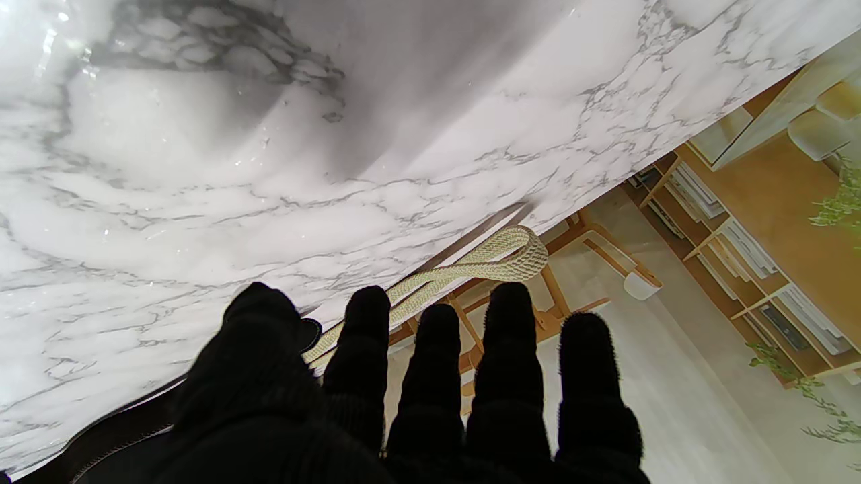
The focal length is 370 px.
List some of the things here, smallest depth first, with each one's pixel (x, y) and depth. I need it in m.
1. green plant: [844, 429]; 0.490 m
2. green plant: [841, 209]; 0.557 m
3. wooden bookshelf: [772, 190]; 0.594 m
4. wooden chair: [549, 322]; 0.659 m

